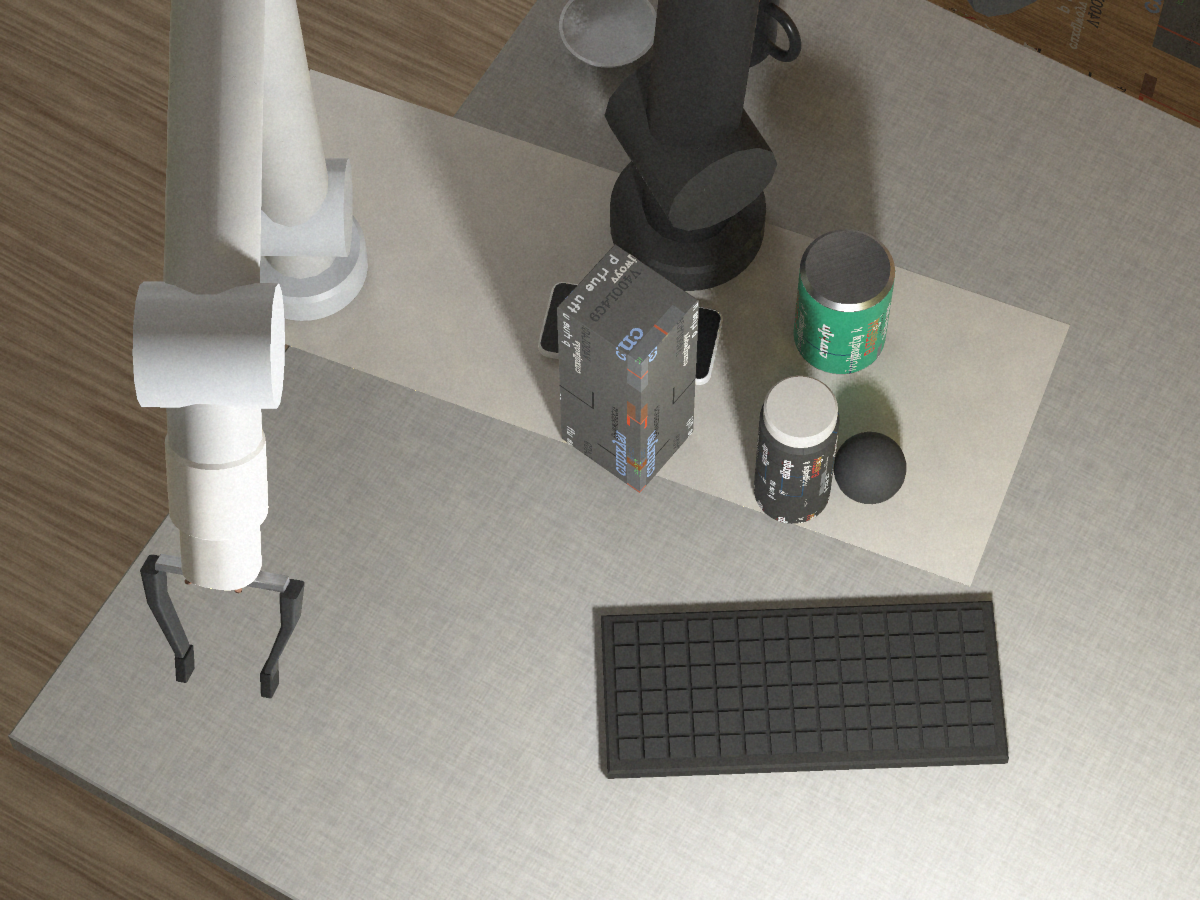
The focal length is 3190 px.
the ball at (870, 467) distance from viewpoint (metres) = 2.46
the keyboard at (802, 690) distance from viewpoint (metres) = 2.41
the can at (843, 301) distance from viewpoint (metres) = 2.46
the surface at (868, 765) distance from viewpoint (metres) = 2.39
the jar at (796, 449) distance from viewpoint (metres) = 2.38
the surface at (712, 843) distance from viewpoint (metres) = 2.38
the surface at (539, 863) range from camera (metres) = 2.37
